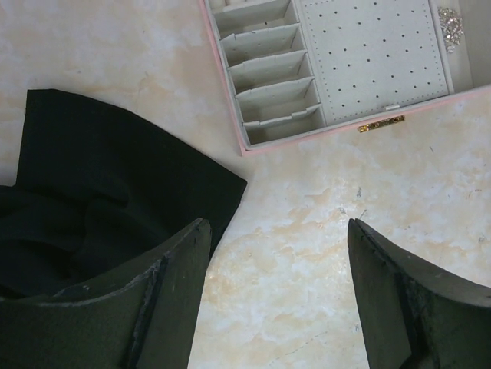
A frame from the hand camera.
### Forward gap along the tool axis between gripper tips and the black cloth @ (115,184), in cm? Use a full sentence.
The remaining forward travel before the fingers are even with the black cloth @ (115,184) is 8.6 centimetres.

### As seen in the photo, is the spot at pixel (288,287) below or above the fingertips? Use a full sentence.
The spot at pixel (288,287) appears below the fingertips in the photo.

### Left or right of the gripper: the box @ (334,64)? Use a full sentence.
With the gripper as reference, the box @ (334,64) sits to the right.

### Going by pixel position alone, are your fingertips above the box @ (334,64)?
No.

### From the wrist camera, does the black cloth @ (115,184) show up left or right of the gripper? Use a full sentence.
To center on the black cloth @ (115,184), the arm must translate left.

